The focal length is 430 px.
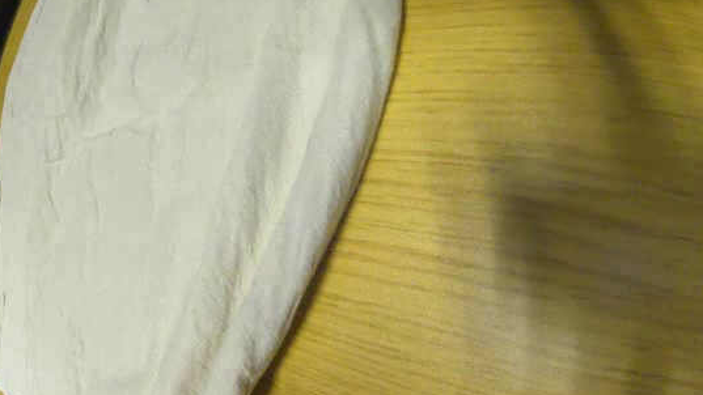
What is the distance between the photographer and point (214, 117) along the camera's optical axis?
133 millimetres

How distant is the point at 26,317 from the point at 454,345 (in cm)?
26.7

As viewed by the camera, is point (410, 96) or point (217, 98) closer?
point (410, 96)

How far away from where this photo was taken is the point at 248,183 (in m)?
0.117

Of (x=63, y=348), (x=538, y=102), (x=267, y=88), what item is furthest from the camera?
(x=63, y=348)

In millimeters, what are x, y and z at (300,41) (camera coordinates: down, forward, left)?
(-53, 117, 12)

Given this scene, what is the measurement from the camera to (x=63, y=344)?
0.171 m

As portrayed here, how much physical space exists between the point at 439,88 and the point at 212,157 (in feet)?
0.249

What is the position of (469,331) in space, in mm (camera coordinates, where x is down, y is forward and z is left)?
(32, 87, -28)

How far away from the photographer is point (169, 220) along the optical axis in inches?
5.41

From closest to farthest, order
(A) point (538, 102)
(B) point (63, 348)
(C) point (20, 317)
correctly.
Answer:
(A) point (538, 102) < (B) point (63, 348) < (C) point (20, 317)

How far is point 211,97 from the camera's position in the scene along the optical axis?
0.136m

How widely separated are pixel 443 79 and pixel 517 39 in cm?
2.3

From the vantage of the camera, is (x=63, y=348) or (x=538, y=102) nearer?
(x=538, y=102)

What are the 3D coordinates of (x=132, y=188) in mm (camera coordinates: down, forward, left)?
(-6, 152, 87)

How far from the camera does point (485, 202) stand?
9.0cm

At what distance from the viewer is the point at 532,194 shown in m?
0.085

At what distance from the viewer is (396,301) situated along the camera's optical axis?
0.319ft

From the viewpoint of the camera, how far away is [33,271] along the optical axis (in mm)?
199

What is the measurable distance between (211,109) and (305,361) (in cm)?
9.7

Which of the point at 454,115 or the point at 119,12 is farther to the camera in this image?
the point at 119,12

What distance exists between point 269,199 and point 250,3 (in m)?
0.083

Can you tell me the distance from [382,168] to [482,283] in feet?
0.126
